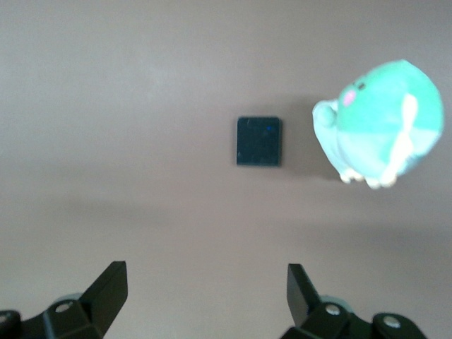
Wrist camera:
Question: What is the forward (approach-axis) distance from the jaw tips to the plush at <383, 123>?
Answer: Roughly 11.8 cm ahead of the tips.

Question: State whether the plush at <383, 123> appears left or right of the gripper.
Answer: The answer is right.

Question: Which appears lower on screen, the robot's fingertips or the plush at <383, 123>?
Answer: In the photo, the robot's fingertips appear lower than the plush at <383, 123>.

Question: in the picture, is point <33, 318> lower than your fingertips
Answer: Yes.

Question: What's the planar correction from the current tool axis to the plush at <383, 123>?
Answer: It's 16.8 cm to the right and 9.4 cm up.

